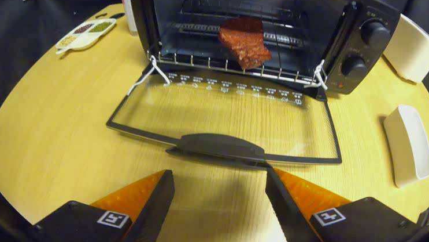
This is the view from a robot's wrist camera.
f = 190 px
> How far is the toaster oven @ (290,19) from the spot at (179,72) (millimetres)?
260 mm.
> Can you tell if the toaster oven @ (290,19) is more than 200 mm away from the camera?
Yes.
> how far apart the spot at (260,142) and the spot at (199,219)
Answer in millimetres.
124 mm.
